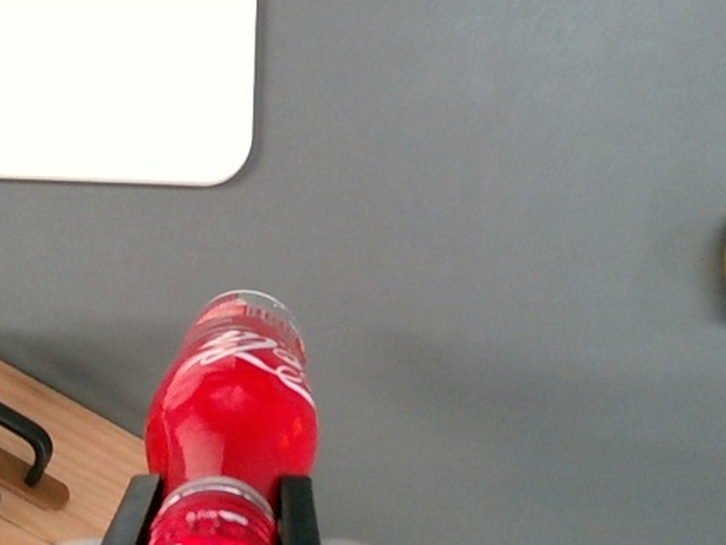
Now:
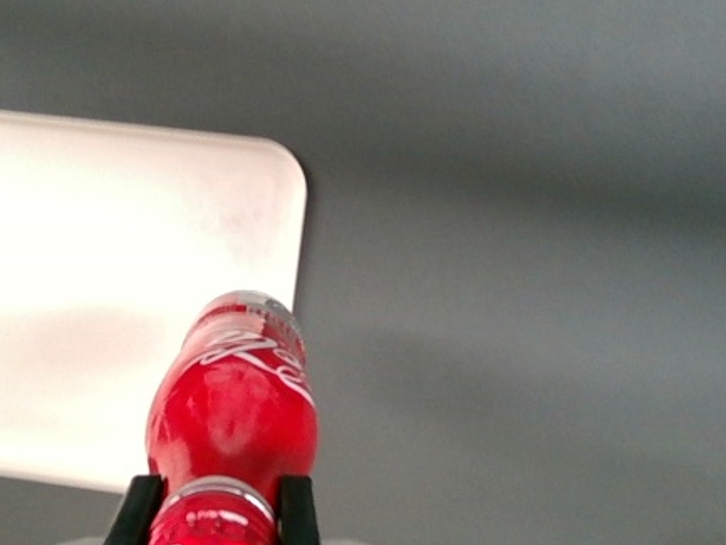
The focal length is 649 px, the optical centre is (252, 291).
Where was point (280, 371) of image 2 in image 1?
moved
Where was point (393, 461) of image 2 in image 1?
[369, 127]
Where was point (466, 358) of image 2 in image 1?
[437, 8]
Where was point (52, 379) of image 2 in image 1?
[13, 72]
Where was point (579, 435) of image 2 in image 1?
[556, 81]
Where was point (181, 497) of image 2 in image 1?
moved
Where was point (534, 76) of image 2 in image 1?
out of view
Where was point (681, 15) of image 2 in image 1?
out of view
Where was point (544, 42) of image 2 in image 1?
out of view
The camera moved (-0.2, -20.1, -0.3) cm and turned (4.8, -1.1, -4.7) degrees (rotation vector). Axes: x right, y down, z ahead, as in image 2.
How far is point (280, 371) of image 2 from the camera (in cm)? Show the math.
In image 1: it moved, so can't triangulate
Estimated depth ≈ 18.8 cm
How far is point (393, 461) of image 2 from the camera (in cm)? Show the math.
In image 1: (369, 127)
Lens distortion: small
With the camera's turn undone = (369, 127) rotated by (-4.8, 1.1, 4.7) degrees = (391, 194)
Shift in y = 194 − 461 = -267 px
Pixels from centre = 194 − 291 = -97 px
Depth = (focal length × move down − pixels from centre × move ahead) ÷ shift = (649 × (-20.1) − (-97) × (-0.3)) ÷ (-267) = (-13044.9 − 29.1) ÷ (-267) = -13074 ÷ (-267) = 49.0 cm
